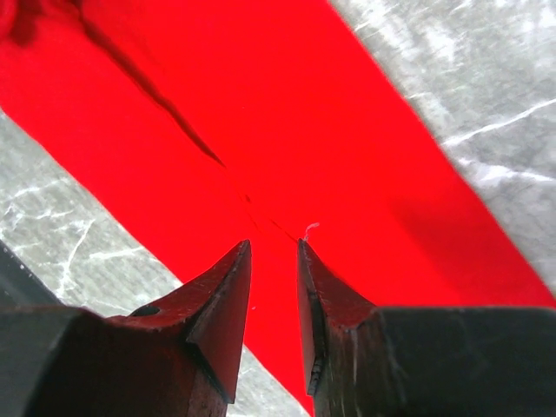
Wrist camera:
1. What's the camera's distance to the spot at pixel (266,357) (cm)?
30.6
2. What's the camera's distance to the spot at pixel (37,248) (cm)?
36.6
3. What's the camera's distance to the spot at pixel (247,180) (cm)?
23.6
